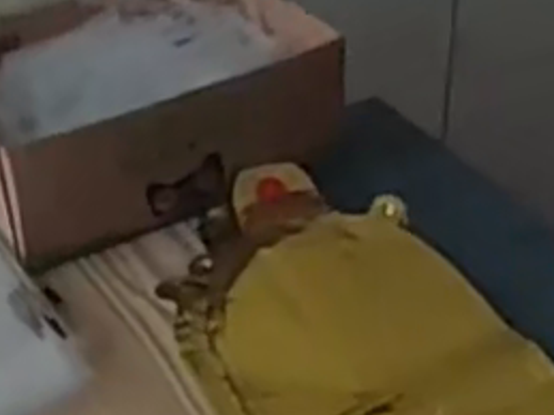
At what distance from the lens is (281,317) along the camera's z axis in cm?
58.6

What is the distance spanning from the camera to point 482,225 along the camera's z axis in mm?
740

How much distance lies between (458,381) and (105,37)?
0.28 meters

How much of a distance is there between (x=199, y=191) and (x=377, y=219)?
0.283 ft

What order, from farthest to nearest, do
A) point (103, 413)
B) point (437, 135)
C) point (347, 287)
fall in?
point (437, 135)
point (347, 287)
point (103, 413)

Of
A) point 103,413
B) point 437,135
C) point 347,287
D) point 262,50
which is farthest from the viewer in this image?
point 437,135

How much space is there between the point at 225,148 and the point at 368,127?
0.484 ft

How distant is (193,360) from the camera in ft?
1.86

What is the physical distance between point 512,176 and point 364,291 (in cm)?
17.4

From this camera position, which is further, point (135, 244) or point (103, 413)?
point (135, 244)

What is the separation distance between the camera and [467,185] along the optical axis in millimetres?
744

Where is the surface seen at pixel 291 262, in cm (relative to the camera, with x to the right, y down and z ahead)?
(0.7, 2.5, 61.5)

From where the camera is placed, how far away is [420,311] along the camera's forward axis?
57.4 centimetres

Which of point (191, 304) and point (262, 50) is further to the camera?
point (262, 50)

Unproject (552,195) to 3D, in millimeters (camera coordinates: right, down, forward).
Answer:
(145, -6, 720)

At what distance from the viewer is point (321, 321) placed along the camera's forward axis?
22.80 inches

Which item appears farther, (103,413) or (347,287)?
(347,287)

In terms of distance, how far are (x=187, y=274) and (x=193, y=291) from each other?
0.01 meters

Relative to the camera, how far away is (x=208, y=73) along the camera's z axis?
663 mm

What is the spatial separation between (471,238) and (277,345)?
0.679 feet

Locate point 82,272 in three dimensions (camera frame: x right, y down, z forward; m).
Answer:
(-0.092, 0.031, 0.616)

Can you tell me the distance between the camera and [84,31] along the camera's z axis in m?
0.70

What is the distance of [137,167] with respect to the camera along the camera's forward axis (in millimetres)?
620
